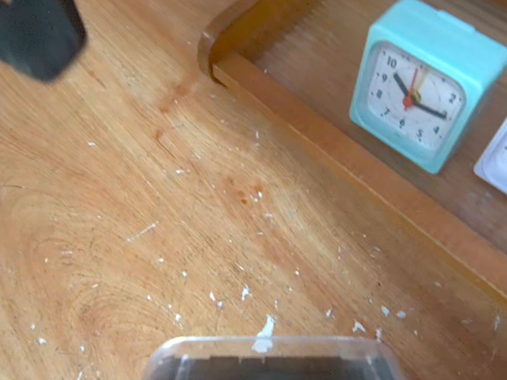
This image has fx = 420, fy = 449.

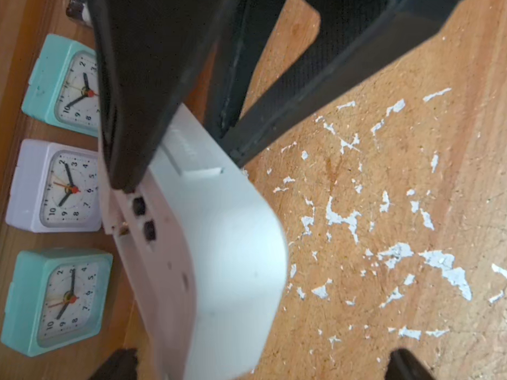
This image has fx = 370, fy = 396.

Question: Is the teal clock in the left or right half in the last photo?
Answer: left

